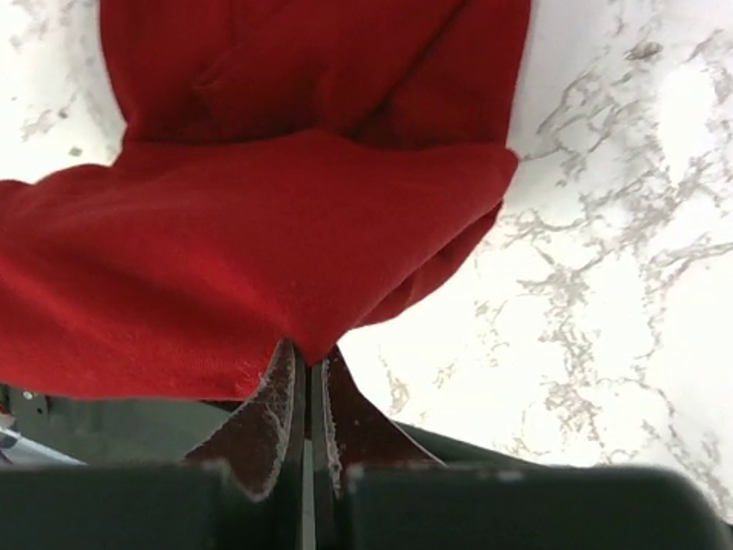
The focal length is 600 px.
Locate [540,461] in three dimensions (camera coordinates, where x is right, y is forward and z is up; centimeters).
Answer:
(10.0, 35.7, -10.8)

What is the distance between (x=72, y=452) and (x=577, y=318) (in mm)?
448

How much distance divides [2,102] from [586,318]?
0.400m

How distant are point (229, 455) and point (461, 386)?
29.0 cm

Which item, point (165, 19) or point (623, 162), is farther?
point (165, 19)

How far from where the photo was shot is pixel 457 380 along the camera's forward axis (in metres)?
0.356

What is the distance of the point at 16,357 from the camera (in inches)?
7.73

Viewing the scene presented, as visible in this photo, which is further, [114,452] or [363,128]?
[114,452]

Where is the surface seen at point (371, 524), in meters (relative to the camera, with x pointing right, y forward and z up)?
(0.000, 0.032, -0.013)

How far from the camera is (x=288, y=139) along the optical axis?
29.8 cm

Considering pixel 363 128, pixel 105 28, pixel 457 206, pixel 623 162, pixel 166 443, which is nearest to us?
pixel 457 206

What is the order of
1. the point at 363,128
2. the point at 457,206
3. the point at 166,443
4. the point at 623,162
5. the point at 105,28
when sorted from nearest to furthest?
the point at 457,206 → the point at 623,162 → the point at 363,128 → the point at 105,28 → the point at 166,443

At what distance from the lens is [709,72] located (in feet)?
0.834

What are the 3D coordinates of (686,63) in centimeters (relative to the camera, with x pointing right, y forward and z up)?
(13.1, 25.5, 8.7)

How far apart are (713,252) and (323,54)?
20.0 centimetres

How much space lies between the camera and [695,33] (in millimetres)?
250

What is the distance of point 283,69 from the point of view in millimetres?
292

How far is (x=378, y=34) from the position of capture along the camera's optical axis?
275 mm

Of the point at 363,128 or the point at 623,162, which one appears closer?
the point at 623,162

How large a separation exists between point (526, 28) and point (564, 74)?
0.088 ft

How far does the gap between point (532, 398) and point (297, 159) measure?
0.187 metres

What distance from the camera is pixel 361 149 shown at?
28.8cm

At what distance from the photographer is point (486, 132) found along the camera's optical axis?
0.933 feet
